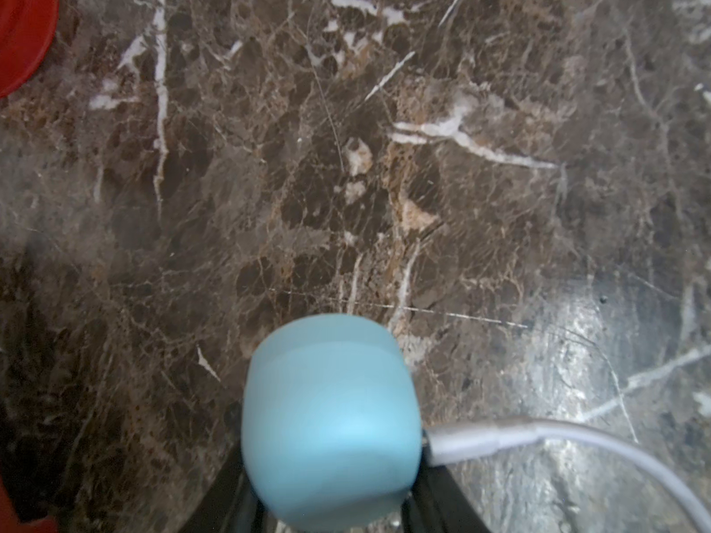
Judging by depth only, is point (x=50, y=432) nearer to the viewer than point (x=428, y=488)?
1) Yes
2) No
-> 2
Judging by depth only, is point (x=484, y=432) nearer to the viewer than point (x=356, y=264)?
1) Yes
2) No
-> 1
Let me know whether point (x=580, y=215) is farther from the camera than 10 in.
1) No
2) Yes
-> 1
